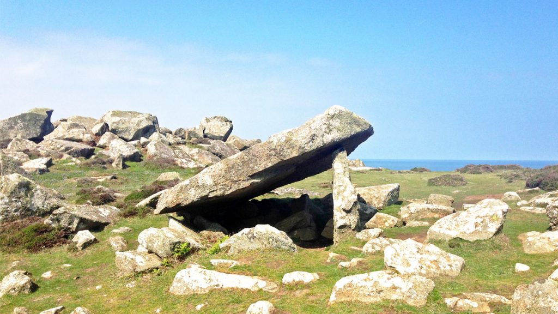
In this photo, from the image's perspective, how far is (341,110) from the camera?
1962cm

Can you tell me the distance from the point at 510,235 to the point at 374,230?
20.1 feet

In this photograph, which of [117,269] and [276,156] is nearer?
[117,269]

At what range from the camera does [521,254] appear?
572 inches

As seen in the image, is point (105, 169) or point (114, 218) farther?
point (105, 169)

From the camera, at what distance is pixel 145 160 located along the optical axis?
167ft

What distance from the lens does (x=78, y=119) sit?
6919 cm

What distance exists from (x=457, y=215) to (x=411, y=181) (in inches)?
1098

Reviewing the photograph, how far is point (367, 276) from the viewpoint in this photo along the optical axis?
35.7ft

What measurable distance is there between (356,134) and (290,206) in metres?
7.74

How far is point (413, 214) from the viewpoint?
2245 cm

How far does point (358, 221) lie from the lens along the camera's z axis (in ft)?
62.4

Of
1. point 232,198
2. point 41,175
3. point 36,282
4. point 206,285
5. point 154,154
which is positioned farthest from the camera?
point 154,154

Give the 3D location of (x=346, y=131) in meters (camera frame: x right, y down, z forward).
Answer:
(3.59, -1.35, 19.62)

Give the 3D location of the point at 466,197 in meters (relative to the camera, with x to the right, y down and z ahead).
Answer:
(16.30, 3.54, 32.06)

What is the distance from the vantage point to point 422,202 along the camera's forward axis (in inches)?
1033

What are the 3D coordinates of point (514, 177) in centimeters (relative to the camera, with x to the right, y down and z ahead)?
(2975, 258, 4647)

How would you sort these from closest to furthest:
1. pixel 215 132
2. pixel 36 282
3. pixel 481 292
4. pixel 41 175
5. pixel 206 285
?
pixel 481 292
pixel 206 285
pixel 36 282
pixel 41 175
pixel 215 132

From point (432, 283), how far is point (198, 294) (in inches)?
291

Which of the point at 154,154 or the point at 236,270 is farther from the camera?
the point at 154,154

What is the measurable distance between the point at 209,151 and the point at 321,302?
48.9 m

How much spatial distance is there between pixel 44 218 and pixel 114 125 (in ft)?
139

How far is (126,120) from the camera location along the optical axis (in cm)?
6103
